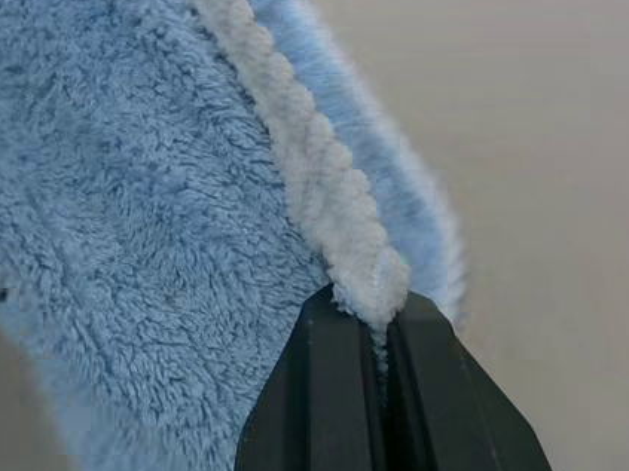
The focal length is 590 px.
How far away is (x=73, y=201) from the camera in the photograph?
0.342 feet

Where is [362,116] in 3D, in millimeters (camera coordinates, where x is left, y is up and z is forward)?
(-7, 19, 93)

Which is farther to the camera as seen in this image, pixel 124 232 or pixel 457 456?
pixel 124 232

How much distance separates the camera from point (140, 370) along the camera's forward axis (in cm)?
9.7

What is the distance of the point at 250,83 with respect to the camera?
9.5 centimetres

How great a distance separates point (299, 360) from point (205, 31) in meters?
0.059

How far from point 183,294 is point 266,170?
0.085 ft

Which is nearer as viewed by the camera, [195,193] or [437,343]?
[437,343]

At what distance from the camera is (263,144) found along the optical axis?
0.098 m

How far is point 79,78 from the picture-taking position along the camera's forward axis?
105 millimetres

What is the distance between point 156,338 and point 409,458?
0.051 m

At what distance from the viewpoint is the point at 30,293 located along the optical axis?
0.100 metres

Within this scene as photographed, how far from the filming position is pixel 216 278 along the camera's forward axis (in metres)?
0.100

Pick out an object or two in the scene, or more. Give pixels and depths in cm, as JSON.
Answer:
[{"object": "edging", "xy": [365, 286], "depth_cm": 7.9}]

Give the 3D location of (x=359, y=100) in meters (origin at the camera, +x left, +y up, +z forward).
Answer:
(-0.007, 0.022, 0.095)

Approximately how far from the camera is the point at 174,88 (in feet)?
0.333
